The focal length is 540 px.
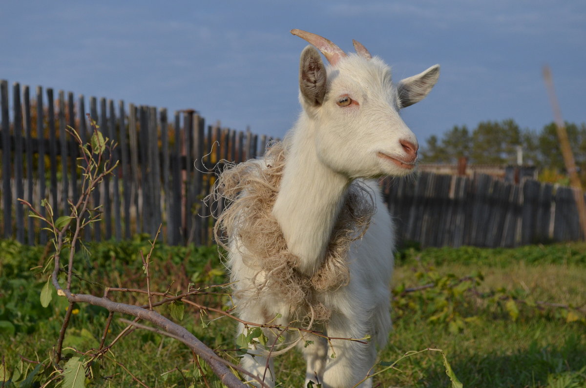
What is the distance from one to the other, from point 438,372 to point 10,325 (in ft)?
9.71

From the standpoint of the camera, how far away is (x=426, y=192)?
40.2ft

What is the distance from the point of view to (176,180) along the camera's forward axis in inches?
314

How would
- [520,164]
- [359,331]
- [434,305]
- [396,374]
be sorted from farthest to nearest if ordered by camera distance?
[520,164] → [434,305] → [396,374] → [359,331]

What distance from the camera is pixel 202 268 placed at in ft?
17.7

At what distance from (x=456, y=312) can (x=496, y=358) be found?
1.04m

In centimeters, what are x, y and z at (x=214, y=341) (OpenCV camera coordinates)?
(-56, 105, 385)

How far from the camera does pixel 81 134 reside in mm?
6695

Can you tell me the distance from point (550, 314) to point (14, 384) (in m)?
5.02

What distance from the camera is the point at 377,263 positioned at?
336 cm

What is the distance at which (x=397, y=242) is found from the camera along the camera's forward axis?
10930mm

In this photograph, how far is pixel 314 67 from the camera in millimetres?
2424

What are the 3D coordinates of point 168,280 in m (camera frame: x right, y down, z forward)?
(-1.16, 0.81, 5.02)

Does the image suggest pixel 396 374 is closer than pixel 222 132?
Yes

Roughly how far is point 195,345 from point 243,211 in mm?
1271

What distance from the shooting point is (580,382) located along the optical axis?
3.41 meters

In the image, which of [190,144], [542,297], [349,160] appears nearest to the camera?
[349,160]

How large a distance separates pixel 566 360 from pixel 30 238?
5.64 m

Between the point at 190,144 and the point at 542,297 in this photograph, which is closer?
the point at 542,297

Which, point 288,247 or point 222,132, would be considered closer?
point 288,247

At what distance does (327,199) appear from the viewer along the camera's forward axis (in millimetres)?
2547

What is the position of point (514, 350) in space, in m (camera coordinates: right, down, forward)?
(1.78, 1.26, 4.34)

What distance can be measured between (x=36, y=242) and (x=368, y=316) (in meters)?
5.04
